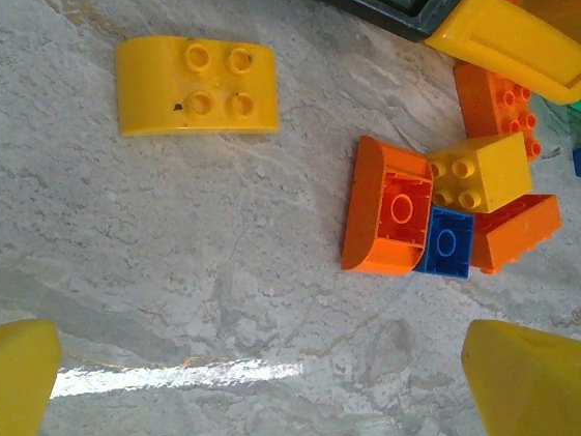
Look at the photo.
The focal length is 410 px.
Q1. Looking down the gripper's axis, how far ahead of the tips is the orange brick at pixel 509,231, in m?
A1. approx. 0.106 m

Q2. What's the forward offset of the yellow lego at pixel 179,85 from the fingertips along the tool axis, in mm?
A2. approx. 71 mm

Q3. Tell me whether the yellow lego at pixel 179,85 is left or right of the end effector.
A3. left

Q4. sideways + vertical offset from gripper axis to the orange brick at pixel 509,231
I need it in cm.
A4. 12.5 cm to the right and 3.4 cm down

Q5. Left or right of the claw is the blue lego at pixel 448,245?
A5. right

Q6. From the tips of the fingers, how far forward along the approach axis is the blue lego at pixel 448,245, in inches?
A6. approx. 3.8 in

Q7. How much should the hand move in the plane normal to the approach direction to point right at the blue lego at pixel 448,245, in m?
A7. 0.091 m to the right and 0.037 m down

